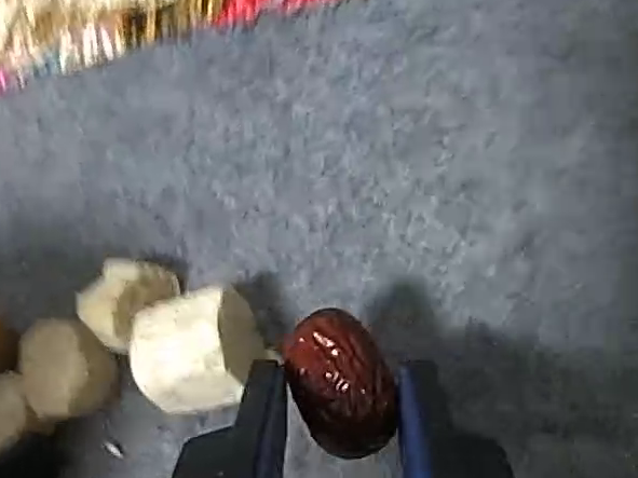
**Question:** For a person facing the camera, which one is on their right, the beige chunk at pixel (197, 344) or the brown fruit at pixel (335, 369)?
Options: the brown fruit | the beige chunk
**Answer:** the beige chunk

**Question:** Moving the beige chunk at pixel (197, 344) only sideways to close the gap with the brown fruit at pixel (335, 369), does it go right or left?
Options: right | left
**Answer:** right

